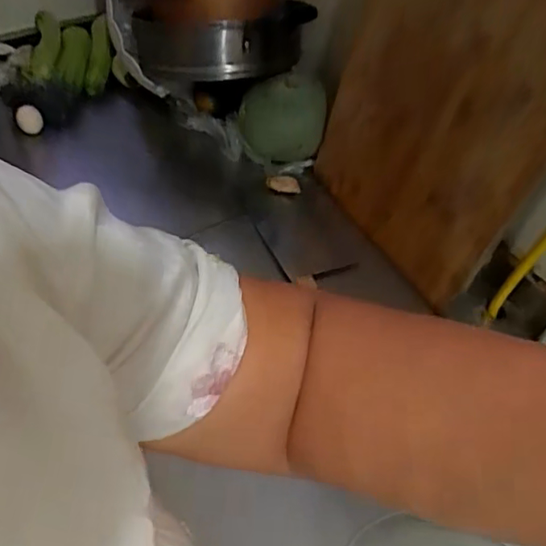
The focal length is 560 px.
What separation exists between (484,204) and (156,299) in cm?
58.1

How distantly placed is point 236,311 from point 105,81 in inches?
37.33

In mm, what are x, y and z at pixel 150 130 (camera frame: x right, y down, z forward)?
(-230, -257, 1037)

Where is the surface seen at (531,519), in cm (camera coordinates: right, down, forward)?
(8.1, 7.8, 17.8)

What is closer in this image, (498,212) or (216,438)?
(216,438)

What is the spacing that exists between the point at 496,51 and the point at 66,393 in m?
0.653

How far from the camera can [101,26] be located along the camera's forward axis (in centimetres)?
101.6

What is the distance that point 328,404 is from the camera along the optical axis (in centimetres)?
21.9

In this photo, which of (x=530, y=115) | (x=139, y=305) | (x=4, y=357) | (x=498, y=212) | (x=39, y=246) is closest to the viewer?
(x=4, y=357)

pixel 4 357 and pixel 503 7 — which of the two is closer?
pixel 4 357

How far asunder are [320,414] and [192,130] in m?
0.831

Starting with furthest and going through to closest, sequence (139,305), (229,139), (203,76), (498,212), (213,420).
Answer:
(229,139)
(203,76)
(498,212)
(213,420)
(139,305)

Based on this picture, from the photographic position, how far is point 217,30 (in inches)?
31.67

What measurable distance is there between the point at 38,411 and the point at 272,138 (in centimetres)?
89.1

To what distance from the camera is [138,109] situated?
1.030 m

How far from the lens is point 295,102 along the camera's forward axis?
0.959 metres

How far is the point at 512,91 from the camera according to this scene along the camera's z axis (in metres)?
0.642

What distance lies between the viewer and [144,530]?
14.6 centimetres

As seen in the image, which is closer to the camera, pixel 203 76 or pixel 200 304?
pixel 200 304

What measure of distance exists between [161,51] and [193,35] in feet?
0.257

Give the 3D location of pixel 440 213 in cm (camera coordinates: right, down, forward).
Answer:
(20.6, -7.2, 74.2)

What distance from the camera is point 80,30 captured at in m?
1.029

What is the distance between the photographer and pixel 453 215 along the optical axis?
0.730 meters
